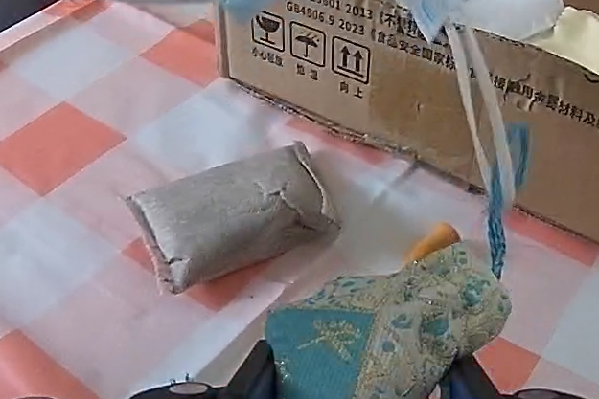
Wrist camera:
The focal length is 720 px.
Operator: Estimate the physical length of the grey cloth near (x=210, y=224) from the picture. A rough figure will do. Use a full sentence.
Robot: The estimated length of the grey cloth near (x=210, y=224) is 76 millimeters.
